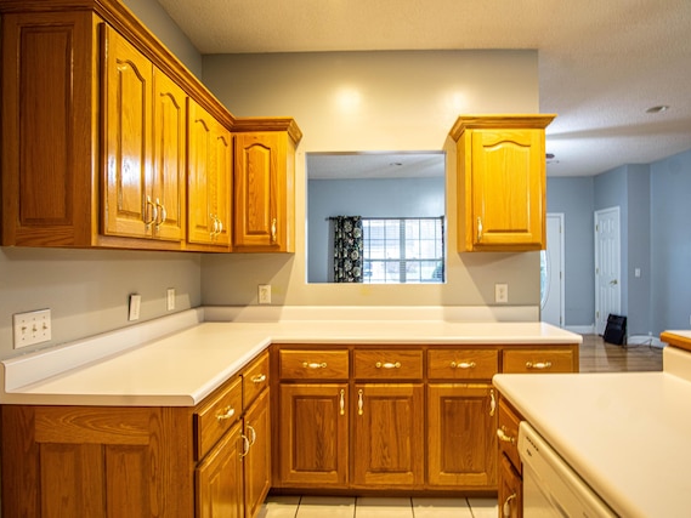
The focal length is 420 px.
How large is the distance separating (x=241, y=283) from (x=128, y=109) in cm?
145

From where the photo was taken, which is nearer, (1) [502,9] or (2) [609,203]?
(1) [502,9]

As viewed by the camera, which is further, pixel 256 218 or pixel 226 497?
pixel 256 218

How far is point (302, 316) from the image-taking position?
2.64 metres

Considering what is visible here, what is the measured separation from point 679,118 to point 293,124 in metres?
3.74

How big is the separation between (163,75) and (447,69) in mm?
1765

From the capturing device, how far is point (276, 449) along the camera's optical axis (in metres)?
2.10

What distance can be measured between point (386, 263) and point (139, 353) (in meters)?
5.09

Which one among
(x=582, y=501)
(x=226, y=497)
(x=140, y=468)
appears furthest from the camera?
(x=226, y=497)

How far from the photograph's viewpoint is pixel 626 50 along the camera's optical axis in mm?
2580

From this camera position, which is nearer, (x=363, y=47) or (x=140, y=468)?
(x=140, y=468)

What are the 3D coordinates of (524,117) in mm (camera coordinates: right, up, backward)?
(987, 784, -2268)

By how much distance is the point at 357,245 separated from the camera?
6482 millimetres

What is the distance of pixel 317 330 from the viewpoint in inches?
93.8

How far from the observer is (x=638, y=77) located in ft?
9.69

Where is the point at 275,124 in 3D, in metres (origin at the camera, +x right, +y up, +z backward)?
(-0.40, 0.77, -2.37)

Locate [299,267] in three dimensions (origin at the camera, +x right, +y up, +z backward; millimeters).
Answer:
(-295, -55, -2682)

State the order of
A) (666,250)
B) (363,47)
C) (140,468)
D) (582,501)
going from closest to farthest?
(582,501)
(140,468)
(363,47)
(666,250)

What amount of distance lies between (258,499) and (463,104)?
2469mm

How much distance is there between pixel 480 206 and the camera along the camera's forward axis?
2300 mm

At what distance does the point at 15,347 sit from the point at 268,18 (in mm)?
1989

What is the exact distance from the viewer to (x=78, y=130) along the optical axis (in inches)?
49.3

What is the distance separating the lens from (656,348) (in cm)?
537
